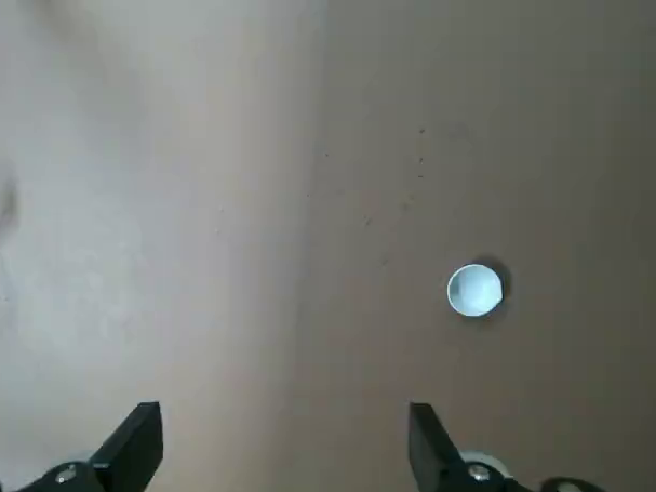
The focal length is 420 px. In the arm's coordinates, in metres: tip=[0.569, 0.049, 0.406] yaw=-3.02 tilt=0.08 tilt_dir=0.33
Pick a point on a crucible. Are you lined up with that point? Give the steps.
Crucible: at (473, 291)
Going straight down, the gripper lands at: (330, 262)
Gap right in the picture ≈ 0.183 m
Gap up in the picture ≈ -0.034 m
Picture right, in the arm's axes = (cos(yaw), sin(yaw)) = (cos(-3.02), sin(-3.02)) = (-0.993, -0.121)
Picture up, in the arm's axes = (-sin(yaw), cos(yaw)) = (0.121, -0.993)
Move = gap right * picture right + gap up * picture up = 0.183 * (-0.993, -0.121) + (-0.034) * (0.121, -0.993) = (-0.186, 0.012) m
New position = tip + move = (0.569, 0.049) + (-0.186, 0.012) = (0.383, 0.061) m
Distance to move = sqrt((-0.186)^2 + 0.012^2) = 0.186 m
Lined up (within 0.02 m)? 0.186 >= 0.02, so no
